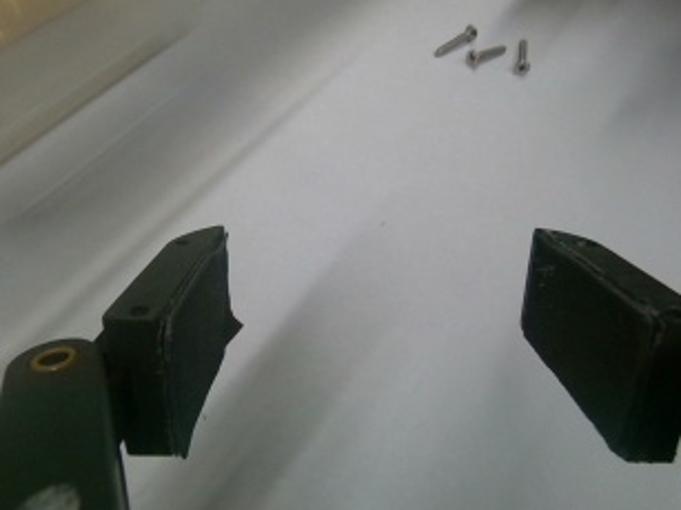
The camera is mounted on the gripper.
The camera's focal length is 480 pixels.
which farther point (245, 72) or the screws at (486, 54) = screws at (486, 54)
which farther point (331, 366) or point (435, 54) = point (435, 54)
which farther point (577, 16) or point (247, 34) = point (577, 16)
